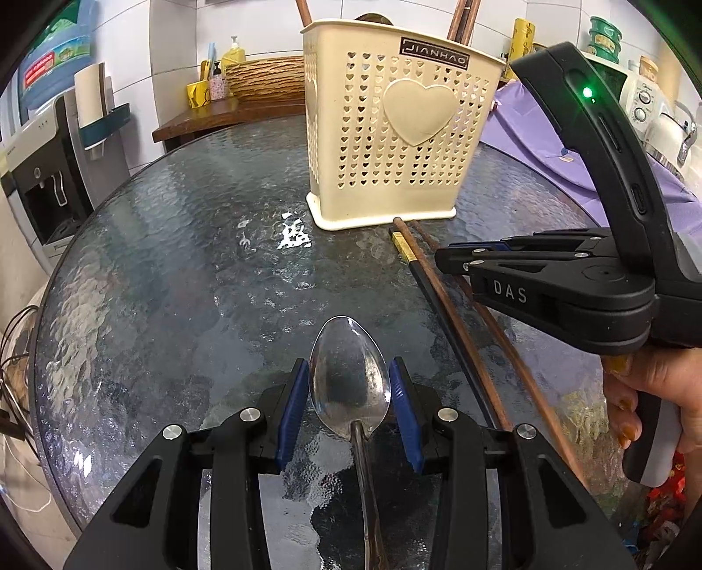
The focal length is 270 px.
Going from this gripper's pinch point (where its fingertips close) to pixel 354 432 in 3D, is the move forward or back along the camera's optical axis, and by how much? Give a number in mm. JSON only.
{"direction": "back", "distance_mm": 24}

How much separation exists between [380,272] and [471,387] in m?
0.095

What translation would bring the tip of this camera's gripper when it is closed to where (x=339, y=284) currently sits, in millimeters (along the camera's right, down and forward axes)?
(-7, -41, 40)

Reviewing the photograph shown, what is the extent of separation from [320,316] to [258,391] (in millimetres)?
55

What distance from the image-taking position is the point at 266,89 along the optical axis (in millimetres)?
552

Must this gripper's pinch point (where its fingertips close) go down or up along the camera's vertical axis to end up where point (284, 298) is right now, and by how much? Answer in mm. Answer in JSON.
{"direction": "up", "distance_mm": 32}

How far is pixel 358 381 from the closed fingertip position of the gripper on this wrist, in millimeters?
14

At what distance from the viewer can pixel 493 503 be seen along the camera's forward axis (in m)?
0.086

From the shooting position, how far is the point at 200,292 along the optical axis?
15.9cm

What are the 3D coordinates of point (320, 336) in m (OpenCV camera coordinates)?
(-0.016, 0.022, 0.140)

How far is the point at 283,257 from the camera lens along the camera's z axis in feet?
0.602

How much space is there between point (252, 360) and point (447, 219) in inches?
7.92

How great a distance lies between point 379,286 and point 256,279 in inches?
3.14

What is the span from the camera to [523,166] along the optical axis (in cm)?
40.3

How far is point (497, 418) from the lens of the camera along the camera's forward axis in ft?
0.379

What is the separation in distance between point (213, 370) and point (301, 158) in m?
0.278

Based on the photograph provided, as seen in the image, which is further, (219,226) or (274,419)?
(219,226)

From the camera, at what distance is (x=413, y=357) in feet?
0.460

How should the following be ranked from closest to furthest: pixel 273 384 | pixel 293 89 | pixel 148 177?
1. pixel 273 384
2. pixel 148 177
3. pixel 293 89

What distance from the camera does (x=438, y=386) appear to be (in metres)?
0.129

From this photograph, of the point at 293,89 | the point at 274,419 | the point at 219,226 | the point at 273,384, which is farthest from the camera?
the point at 293,89

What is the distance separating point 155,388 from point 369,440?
117 millimetres

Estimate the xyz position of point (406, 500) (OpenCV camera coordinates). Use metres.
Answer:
(0.025, 0.091, 0.092)

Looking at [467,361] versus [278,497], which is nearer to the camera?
[278,497]

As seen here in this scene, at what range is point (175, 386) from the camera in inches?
4.58

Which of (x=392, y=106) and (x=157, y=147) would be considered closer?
(x=392, y=106)

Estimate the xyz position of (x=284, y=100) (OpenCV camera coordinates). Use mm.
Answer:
(-185, -544, 594)
